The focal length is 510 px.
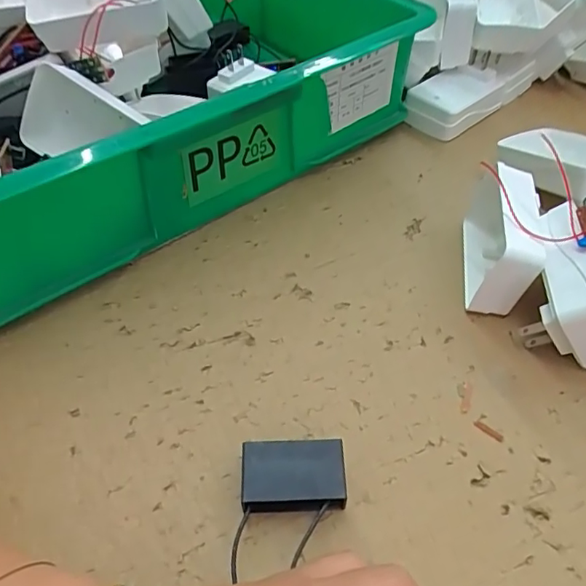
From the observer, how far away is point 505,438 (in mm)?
262

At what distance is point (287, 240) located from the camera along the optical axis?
1.182ft

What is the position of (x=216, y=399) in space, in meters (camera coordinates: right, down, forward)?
(-0.041, 0.058, 0.278)

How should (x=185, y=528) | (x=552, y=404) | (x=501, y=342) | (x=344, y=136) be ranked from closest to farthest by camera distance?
1. (x=185, y=528)
2. (x=552, y=404)
3. (x=501, y=342)
4. (x=344, y=136)

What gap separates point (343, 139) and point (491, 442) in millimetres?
261

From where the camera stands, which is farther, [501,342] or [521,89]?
[521,89]

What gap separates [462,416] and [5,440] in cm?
23.7

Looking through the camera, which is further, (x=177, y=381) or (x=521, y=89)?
(x=521, y=89)

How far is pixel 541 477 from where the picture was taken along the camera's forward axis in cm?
24.8

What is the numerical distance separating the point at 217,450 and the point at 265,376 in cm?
5.0

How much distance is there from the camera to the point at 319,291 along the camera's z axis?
13.04 inches

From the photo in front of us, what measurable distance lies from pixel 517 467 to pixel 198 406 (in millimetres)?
166

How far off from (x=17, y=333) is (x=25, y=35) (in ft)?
0.717

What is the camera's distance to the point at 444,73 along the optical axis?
1.537 ft

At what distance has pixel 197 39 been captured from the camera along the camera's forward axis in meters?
0.467

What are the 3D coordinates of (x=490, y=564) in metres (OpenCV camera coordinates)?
(0.087, 0.120, 0.222)

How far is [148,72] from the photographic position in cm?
39.2

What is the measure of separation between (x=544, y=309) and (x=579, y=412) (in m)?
0.058

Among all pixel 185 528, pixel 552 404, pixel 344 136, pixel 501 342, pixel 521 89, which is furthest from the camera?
pixel 521 89

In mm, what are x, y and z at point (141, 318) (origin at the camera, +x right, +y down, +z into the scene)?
(-92, 16, 313)

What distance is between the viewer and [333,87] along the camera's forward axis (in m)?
0.378

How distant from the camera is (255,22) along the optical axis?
1.777 feet

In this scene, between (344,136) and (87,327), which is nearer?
(87,327)
